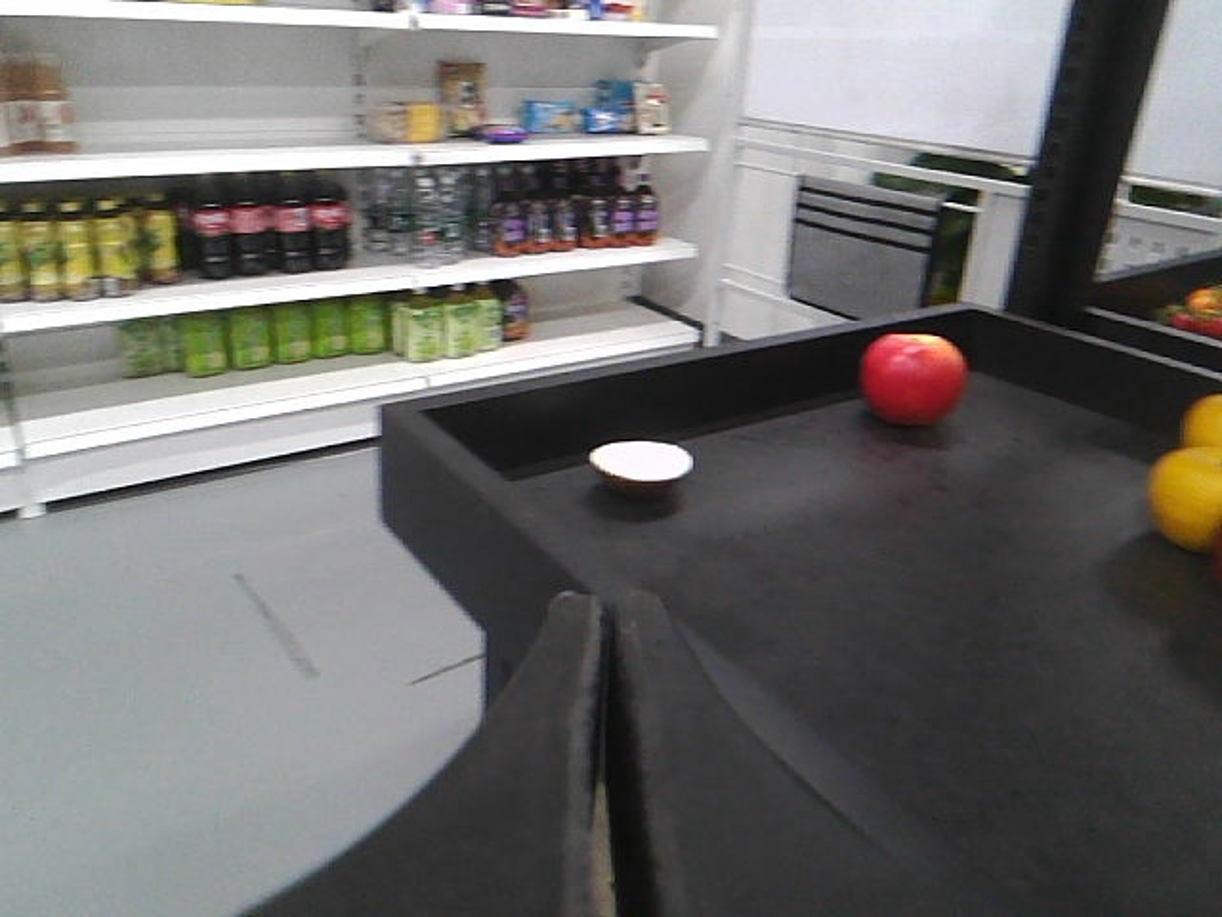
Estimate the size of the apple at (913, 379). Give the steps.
Physical size ≈ 9.5 cm
Opposite edges: (860, 379), (965, 379)
Size in the image = 965 − 860 = 105 px
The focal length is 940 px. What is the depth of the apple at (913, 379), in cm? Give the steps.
Distance = focal length × physical size ÷ size in the image = 940 × 9.5 ÷ 105 = 85.0 cm
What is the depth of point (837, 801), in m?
0.38
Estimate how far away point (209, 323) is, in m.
2.43
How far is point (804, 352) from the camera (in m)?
0.96
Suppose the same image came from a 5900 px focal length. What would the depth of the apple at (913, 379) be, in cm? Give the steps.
Distance = focal length × physical size ÷ size in the image = 5900 × 9.5 ÷ 105 = 533.8 cm
